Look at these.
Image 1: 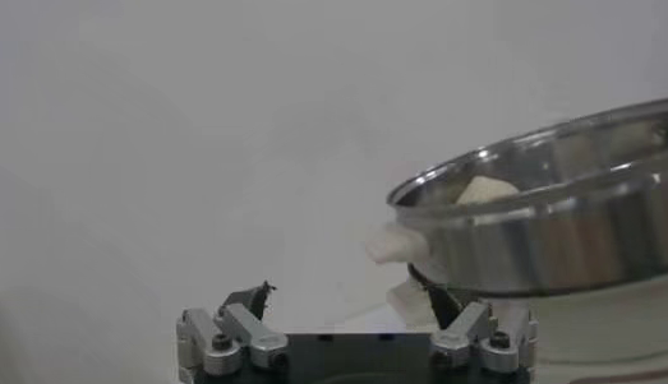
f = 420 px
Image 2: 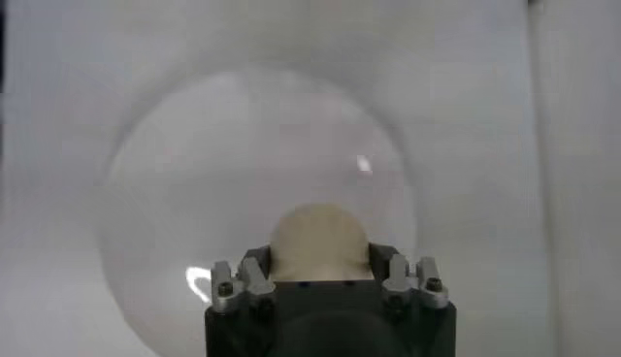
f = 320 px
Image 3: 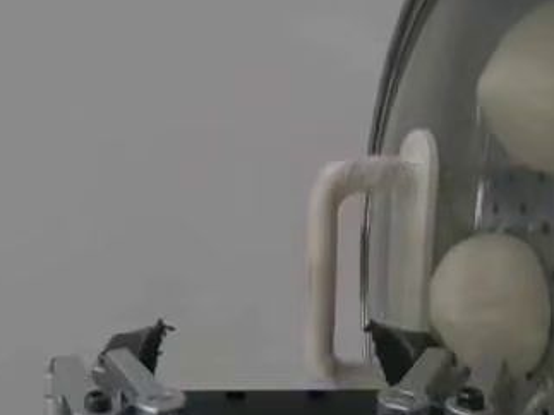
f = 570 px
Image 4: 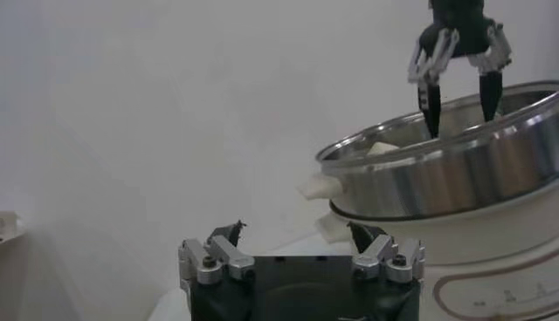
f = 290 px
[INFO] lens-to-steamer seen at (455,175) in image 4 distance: 25.1 centimeters
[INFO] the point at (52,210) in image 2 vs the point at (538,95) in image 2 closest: The point at (52,210) in image 2
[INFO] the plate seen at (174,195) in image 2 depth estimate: 33.0 centimeters
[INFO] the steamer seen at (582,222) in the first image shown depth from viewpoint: 25.7 centimeters
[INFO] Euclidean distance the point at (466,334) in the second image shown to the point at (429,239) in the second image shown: 11.7 centimeters
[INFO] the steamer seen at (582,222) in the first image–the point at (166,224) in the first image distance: 54.0 centimeters
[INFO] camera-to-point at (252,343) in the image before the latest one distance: 49.7 centimeters
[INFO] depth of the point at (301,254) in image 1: 65.3 centimeters
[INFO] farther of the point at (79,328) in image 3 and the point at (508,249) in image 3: The point at (79,328) in image 3
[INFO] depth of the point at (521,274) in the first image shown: 28.0 centimeters
